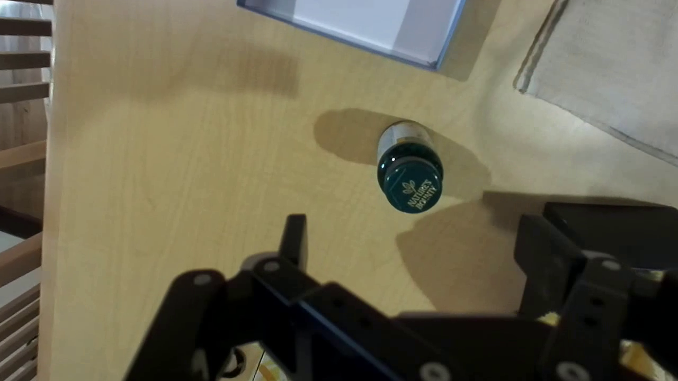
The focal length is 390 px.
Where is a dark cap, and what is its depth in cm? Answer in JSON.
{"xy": [413, 181], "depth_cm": 27.0}
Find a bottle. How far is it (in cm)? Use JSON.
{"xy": [408, 160], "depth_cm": 27.2}
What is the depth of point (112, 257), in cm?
45.4
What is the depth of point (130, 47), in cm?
35.7
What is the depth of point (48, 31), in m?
0.56
